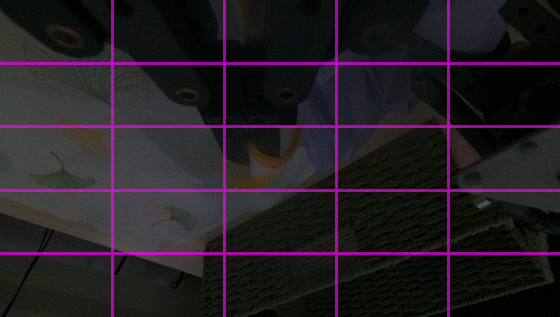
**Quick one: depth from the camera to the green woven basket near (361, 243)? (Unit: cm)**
28.1

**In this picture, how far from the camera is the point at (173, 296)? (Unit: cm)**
144.0

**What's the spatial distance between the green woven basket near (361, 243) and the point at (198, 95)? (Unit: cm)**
25.4

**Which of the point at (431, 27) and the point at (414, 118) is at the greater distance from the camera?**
point at (414, 118)

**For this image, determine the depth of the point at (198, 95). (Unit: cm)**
6.9

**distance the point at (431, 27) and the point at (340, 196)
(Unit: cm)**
21.7

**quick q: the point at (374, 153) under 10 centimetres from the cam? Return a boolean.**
False

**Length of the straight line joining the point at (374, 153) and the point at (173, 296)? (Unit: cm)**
146.8

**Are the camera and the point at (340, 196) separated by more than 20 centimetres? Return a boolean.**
True

